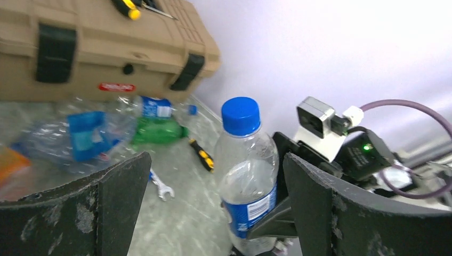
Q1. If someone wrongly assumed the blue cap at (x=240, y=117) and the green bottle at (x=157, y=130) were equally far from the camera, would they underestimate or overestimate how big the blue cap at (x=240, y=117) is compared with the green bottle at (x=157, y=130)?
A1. overestimate

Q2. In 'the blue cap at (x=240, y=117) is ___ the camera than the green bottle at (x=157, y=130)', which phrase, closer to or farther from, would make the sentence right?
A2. closer to

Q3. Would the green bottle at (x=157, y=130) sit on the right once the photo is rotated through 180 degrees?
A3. yes

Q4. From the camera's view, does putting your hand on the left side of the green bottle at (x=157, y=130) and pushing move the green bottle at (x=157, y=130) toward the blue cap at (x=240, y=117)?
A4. yes

